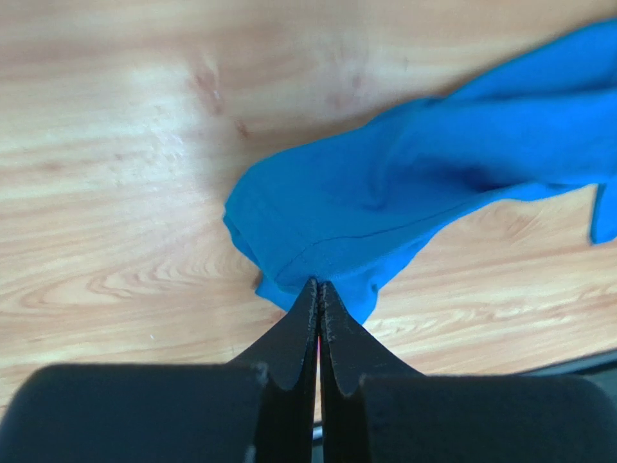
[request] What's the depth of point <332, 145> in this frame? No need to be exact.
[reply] 10 inches
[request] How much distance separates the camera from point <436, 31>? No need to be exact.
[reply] 10 inches
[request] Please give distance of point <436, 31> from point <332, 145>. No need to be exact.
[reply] 4 inches
